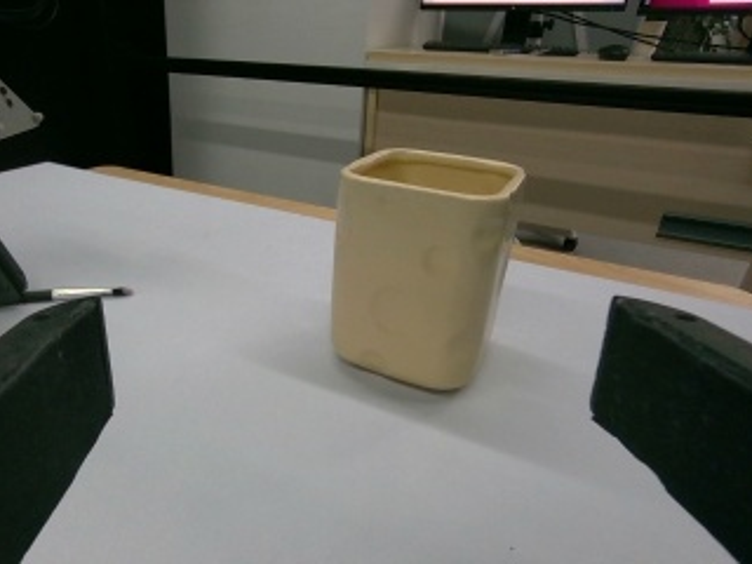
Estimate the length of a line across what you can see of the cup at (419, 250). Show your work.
Physical span ≈ 12.9 cm
Edge pixels: (398, 378), (436, 153)
Span in pixels = √((436 - 398)² + (378 - 153)²) = 228 px
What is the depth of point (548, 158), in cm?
131.8
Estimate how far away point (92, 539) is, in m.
0.186
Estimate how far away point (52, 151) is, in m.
1.551
